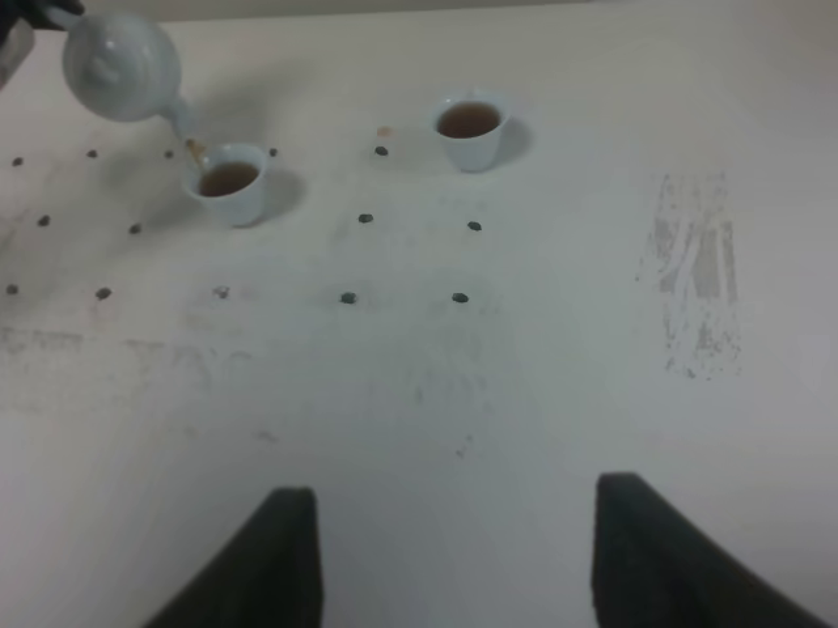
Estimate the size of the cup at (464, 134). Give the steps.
Actual span ≈ 5.3 cm
Edges: (454, 165), (480, 90)
Span in the image = √((480 − 454)² + (165 − 90)²) = 79 px
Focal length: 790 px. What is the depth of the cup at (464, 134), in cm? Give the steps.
Depth = focal length × actual span / span in the image = 790 × 5.3 / 79 = 53.0 cm
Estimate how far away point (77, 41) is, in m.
0.486
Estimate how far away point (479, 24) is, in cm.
69.2
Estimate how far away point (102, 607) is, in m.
0.391
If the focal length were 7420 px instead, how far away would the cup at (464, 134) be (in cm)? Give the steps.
Depth = focal length × actual span / span in the image = 7420 × 5.3 / 79 = 497.8 cm
